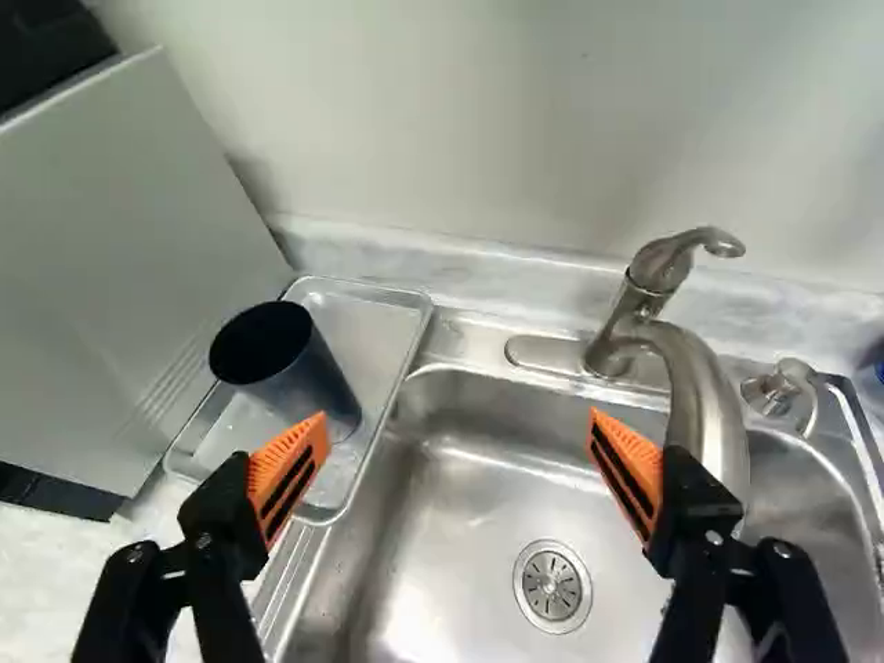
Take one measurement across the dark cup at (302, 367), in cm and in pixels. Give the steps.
True span ≈ 14.4 cm
Endpoints: (228, 323), (355, 399)
Apparent span = √((355 - 228)² + (399 - 323)²) = 148 px
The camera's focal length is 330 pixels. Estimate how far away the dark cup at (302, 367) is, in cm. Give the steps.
Depth = focal length · true span / apparent span = 330 · 14.4 / 148 = 32.1 cm
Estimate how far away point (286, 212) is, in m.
0.512
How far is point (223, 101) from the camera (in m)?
0.392
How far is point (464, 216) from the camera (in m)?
0.437
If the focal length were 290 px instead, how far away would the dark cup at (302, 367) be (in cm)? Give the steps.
Depth = focal length · true span / apparent span = 290 · 14.4 / 148 = 28.2 cm
